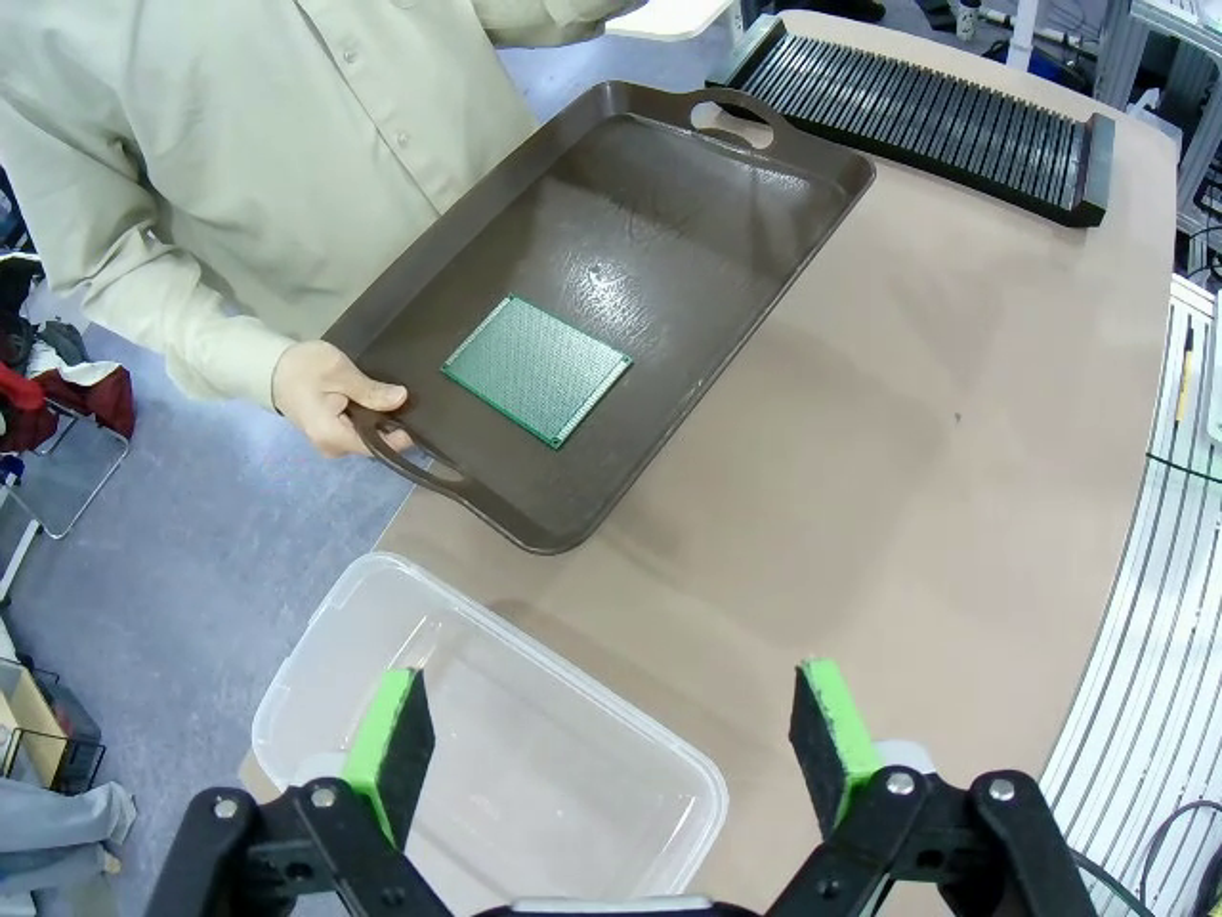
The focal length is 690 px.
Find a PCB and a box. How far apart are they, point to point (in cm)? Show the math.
PCB: pixel (535, 369), depth ≈ 47.1 cm
Box: pixel (478, 763), depth ≈ 51.7 cm
Offset in the image plane ≈ 31.1 cm
Depth offset = 51.7 - 47.1 = 4.6 cm
Total distance = √(offset in the image plane² + depth offset²) = √(31.1² + 4.6²) = 31.4 cm
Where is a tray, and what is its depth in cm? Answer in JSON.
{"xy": [747, 193], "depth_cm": 49.5}
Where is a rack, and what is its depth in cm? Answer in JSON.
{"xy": [919, 125], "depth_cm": 65.7}
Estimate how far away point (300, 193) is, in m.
0.517
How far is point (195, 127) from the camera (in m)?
0.429
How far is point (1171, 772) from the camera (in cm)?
48.0
